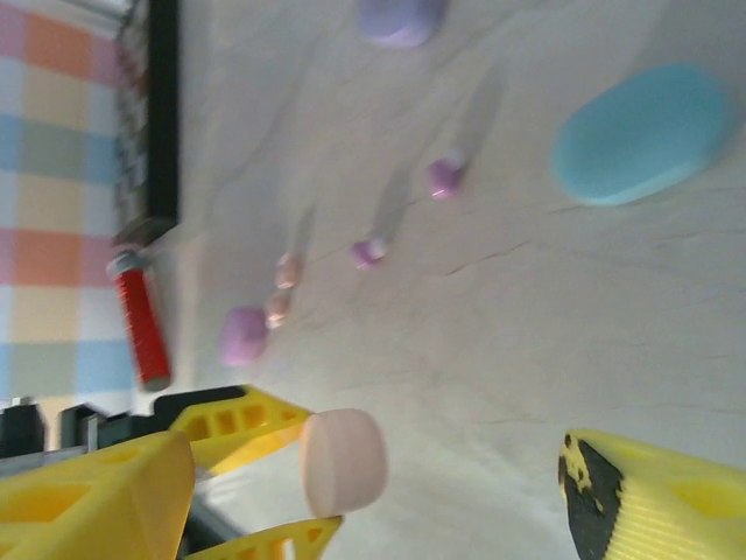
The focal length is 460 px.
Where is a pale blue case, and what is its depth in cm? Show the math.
Position in the image: (659, 127)
Edge pixels: (618, 85), (668, 186)
Size in pixels = √((668 − 618)² + (186 − 85)²) = 113 px
Real size ≈ 4.2 cm
Depth = focal length × real size / size in pixels = 460 × 4.2 / 113 = 17.1 cm
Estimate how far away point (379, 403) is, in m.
0.300
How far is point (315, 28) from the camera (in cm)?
37.6
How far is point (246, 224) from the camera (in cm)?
45.5
